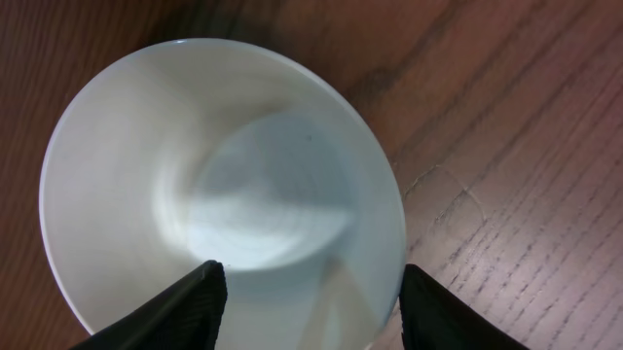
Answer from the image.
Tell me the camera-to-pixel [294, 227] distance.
From the viewpoint of this photo, pixel [294, 227] is 13.7 centimetres away.
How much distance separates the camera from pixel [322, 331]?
Measured from the camera, pixel [322, 331] is 12.1 centimetres away.
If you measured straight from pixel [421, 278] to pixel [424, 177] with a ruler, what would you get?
The distance separating pixel [421, 278] and pixel [424, 177] is roughly 5.3 centimetres.
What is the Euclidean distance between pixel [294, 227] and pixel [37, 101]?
Taking depth into account, pixel [294, 227] and pixel [37, 101] are 13.9 centimetres apart.
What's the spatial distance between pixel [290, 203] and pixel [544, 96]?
As the crow flies, pixel [290, 203] to pixel [544, 96] is 10.7 centimetres.
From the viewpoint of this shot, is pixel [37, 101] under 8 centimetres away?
Nope.
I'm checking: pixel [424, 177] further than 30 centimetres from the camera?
Nope.
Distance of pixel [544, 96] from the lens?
Pixel [544, 96] sits 11.8 centimetres from the camera.
